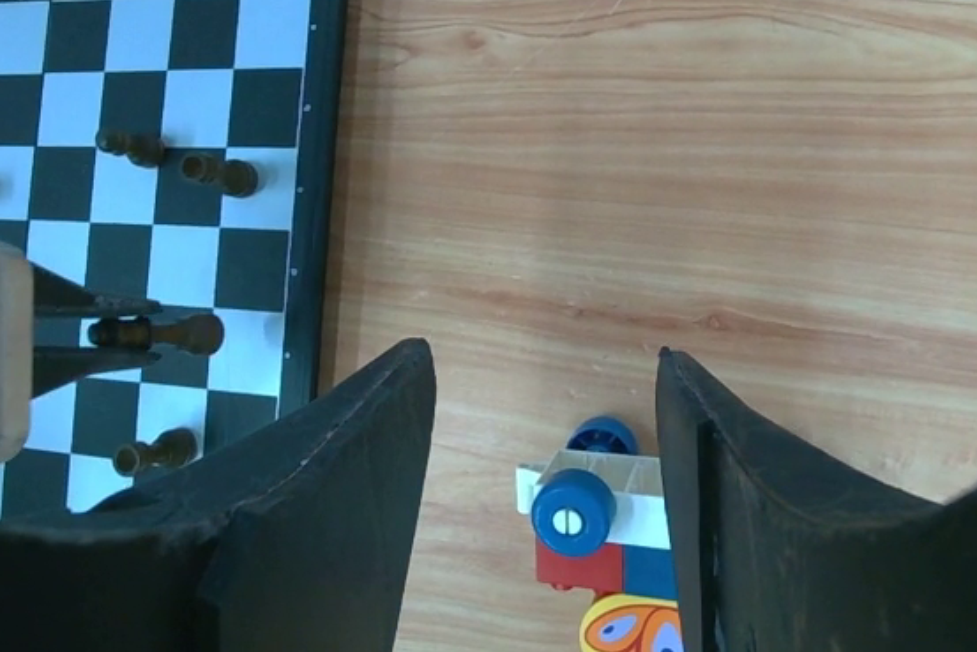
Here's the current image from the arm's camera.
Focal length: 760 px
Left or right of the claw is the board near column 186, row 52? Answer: Left.
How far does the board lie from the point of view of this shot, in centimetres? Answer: 34.3 cm.
